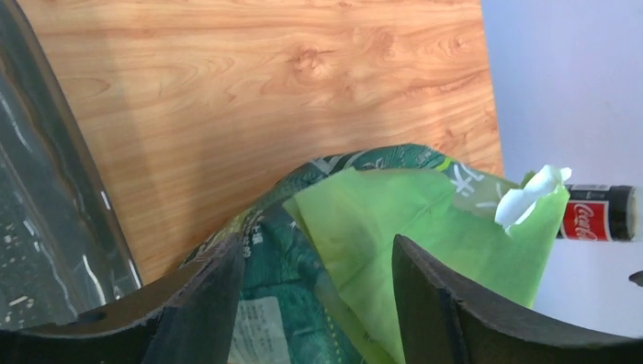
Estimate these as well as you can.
distant one of pixel (423,63), pixel (487,278): pixel (423,63)
less depth (pixel (491,267) vs pixel (609,155)): pixel (491,267)
distance camera to pixel (244,45) (metres): 0.32
Euclidean pixel (491,267)–pixel (486,198) (metres): 0.04
distance between pixel (423,63) and pixel (502,265) (metres): 0.34
pixel (502,265) depth (from camera) (metres): 0.20
